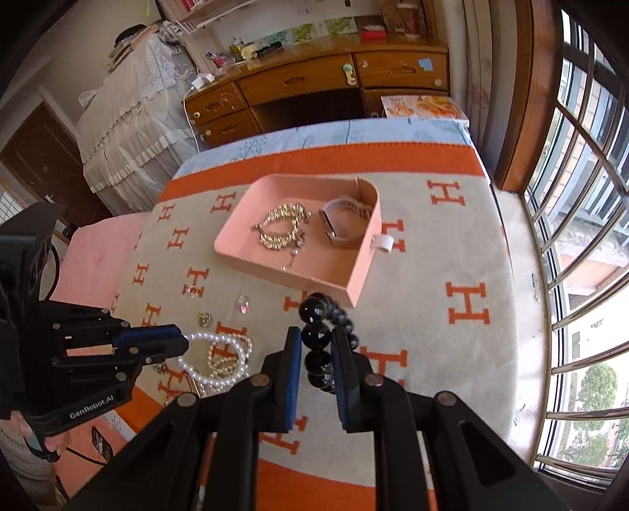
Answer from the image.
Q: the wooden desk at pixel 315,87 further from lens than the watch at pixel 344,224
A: Yep.
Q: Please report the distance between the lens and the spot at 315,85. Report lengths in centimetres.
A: 72.6 centimetres.
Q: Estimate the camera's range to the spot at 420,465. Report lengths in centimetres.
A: 3.8 centimetres.
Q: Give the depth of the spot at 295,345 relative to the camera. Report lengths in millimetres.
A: 101 millimetres.
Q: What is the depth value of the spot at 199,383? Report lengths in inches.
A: 9.5 inches.
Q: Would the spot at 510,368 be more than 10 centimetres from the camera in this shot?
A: Yep.
